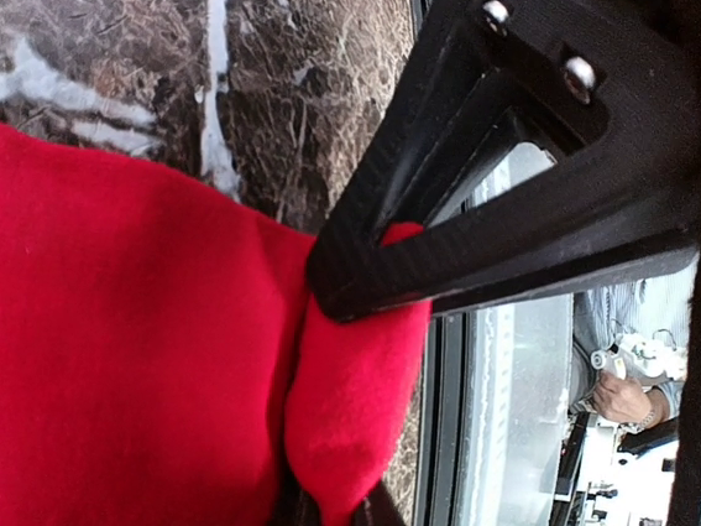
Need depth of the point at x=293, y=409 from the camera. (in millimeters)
79 millimeters
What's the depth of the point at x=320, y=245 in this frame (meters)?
0.085 meters
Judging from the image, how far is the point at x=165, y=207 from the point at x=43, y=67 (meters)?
0.033 meters
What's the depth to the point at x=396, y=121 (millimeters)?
78 millimeters
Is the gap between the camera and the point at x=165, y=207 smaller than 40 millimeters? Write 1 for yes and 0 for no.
0
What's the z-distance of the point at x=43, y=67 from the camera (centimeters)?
5.1 centimeters
